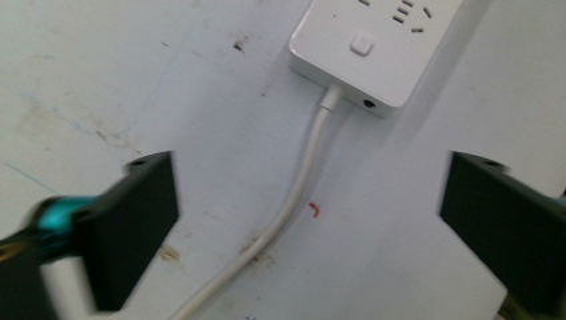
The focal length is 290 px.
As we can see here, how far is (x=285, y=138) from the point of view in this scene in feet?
0.709

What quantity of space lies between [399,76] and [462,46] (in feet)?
0.235

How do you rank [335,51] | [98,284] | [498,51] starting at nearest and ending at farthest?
[98,284]
[335,51]
[498,51]

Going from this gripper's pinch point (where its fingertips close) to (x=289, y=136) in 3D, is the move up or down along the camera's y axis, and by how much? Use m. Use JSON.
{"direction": "up", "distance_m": 0.025}

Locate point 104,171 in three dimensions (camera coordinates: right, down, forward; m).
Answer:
(-0.137, 0.009, 0.221)

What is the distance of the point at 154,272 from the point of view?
0.214 m

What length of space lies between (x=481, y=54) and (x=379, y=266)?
0.173 meters

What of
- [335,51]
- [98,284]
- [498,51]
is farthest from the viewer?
[498,51]

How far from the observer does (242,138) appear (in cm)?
21.8

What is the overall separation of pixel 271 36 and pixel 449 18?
122 millimetres

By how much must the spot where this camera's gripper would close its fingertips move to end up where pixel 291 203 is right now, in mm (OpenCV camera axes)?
(-3, 24, 95)

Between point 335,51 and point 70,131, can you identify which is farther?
point 70,131

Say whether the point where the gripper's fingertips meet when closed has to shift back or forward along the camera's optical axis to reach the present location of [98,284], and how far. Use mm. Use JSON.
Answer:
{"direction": "back", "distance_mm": 50}

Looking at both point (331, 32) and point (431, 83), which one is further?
point (431, 83)

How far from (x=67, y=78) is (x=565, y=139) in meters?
0.377

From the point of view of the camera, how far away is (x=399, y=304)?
0.673 ft

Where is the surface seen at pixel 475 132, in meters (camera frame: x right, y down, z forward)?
(0.141, -0.020, 0.210)

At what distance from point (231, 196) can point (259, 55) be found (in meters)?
0.109

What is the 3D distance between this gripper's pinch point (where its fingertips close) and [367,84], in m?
0.103

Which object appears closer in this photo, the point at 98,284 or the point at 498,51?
the point at 98,284

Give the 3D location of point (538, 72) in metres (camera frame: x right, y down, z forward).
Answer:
(0.187, -0.064, 0.210)

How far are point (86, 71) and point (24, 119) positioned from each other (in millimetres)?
62

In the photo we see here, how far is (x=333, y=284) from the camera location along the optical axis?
8.19 inches

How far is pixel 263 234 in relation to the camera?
8.28 inches

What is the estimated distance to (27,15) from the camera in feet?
0.763

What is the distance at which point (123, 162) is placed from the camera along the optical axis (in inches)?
8.70

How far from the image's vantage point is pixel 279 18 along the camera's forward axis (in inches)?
8.75
